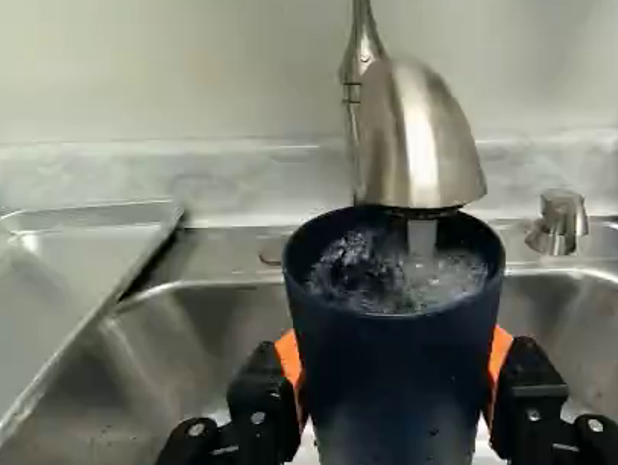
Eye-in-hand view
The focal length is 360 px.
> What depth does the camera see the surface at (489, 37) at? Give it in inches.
14.3
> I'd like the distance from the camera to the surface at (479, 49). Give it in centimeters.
37.2
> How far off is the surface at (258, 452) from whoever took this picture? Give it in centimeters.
11.2
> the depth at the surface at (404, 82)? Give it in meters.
0.151
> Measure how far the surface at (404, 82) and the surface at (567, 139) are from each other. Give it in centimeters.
34.7
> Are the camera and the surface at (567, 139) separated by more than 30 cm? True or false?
true
